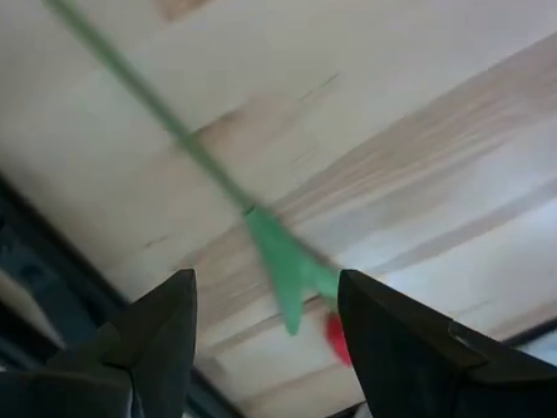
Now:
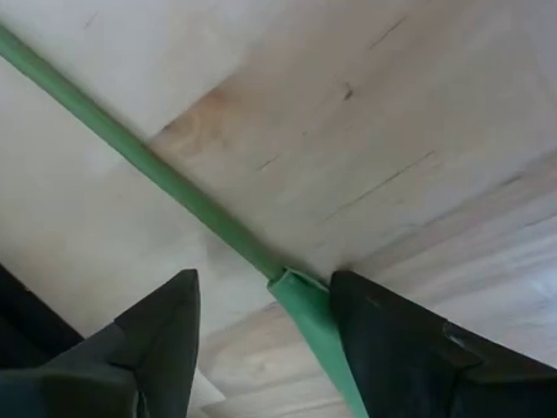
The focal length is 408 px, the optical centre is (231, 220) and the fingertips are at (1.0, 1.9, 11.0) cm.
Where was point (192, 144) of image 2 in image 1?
[212, 139]
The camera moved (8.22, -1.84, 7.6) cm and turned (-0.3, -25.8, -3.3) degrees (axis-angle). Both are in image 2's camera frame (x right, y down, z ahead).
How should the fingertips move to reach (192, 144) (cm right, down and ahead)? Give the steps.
Match in image 1: (212, 139)
Lens distortion: small
Corrected for the turn = (212, 139) rotated by (0.3, 25.8, 3.3) degrees = (411, 134)
Parallax in x = 411 − 192 = 219 px
Pixels from centre = 411 − 231 = 180 px
Depth = (focal length × move right − pixels from centre × move ahead) ÷ parallax = (408 × 8.22 − 180 × 7.6) ÷ 219 = (3353.76 − 1368) ÷ 219 = 1985.76 ÷ 219 = 9.1 cm
Right of the camera = (x − centre x) × depth ÷ focal length = (192 − 231) × 9.1 ÷ 408 = -0.9 cm
Down from the camera = (y − centre y) × depth ÷ focal length = (144 − 220) × 9.1 ÷ 408 = -1.7 cm
Offset = (right, down, depth) − fingertips = (-0.9, -1.7, 9.1) − (1.0, 1.9, 11.0) = (-1.9, -3.6, -1.9) cm
Would the fingertips close on that exact spot? no
